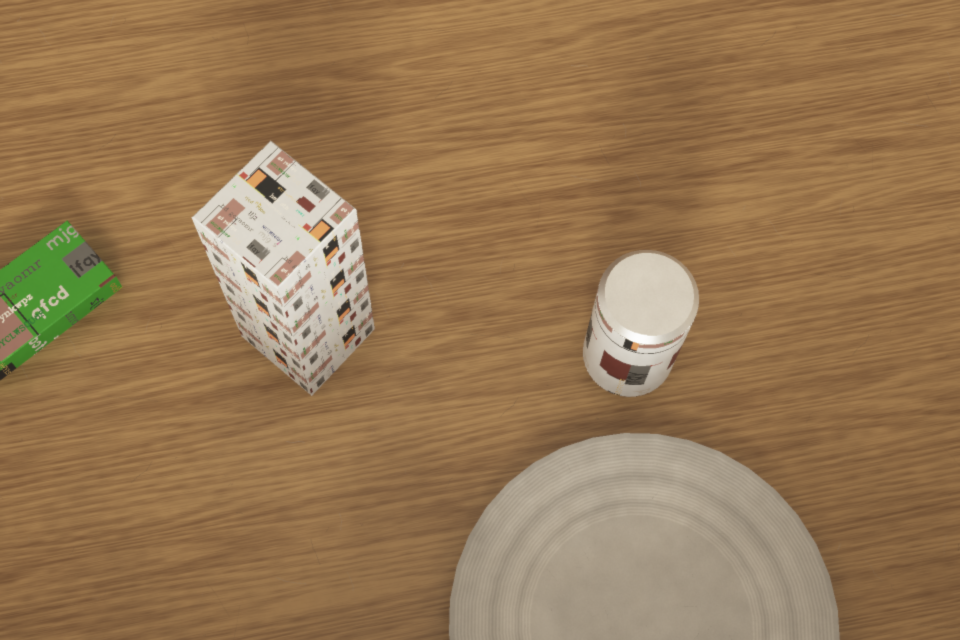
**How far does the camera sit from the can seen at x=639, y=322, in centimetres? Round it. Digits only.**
90

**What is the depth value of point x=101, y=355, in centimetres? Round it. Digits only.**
101

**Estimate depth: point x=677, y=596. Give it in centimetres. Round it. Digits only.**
95

